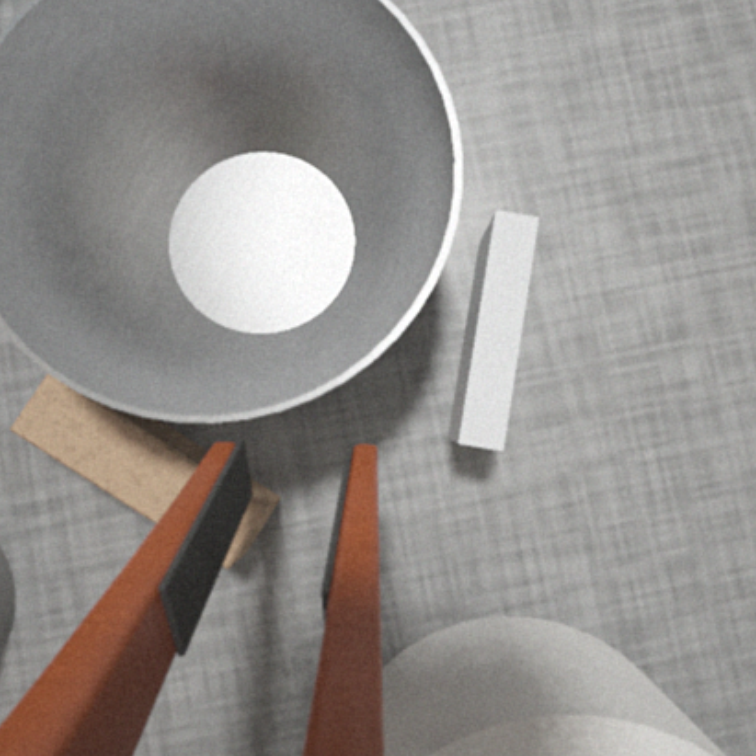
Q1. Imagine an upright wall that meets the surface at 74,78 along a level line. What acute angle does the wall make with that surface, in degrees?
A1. 16°.

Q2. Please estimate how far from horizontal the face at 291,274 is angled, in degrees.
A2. 0°.

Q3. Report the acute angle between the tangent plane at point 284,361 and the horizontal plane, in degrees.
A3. 45°.

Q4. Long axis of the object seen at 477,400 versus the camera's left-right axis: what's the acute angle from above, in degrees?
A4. 80°.

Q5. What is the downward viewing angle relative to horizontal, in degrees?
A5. 85°.

